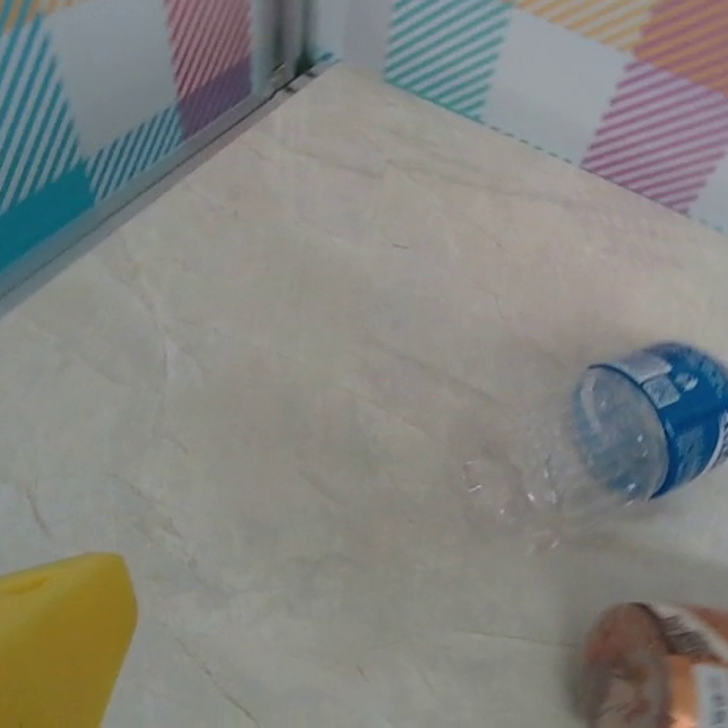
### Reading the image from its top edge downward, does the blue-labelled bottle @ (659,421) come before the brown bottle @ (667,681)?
yes

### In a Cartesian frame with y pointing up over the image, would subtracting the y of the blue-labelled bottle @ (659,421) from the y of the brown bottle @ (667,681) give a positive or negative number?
negative

